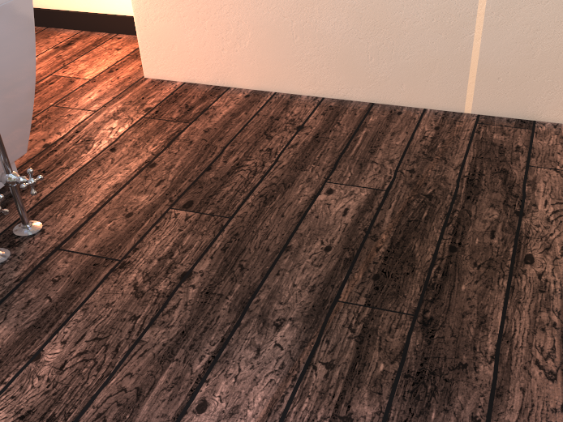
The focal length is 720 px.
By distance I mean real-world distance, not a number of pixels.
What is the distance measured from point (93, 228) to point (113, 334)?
50cm

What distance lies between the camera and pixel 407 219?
7.20 feet

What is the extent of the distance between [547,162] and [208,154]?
1196mm

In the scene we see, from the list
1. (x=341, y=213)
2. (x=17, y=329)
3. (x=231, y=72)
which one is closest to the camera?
(x=17, y=329)

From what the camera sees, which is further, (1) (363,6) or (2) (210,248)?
(1) (363,6)

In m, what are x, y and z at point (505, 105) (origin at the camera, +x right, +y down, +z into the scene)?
(0.87, -0.41, 2.75)

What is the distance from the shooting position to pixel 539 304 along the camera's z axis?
184 cm

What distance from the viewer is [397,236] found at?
2.12 meters

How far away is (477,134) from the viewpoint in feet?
8.73

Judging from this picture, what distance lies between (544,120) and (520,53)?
0.29 metres

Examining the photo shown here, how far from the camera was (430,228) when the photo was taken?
2.15 meters

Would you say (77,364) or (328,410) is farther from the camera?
(77,364)

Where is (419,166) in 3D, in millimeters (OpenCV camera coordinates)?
(480, -155, 2474)

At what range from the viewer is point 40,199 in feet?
7.80

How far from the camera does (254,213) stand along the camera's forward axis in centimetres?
226

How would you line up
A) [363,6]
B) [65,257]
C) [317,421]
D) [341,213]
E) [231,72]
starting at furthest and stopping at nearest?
[231,72], [363,6], [341,213], [65,257], [317,421]

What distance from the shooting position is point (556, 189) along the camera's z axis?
90.9 inches

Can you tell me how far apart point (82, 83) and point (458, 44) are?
164 centimetres

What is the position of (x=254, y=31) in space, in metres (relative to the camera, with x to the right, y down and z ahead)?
(-0.11, -0.73, 2.94)

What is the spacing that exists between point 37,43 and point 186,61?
1023 millimetres

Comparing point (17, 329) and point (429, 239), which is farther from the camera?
point (429, 239)

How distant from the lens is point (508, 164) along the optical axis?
246cm

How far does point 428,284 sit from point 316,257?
327 millimetres
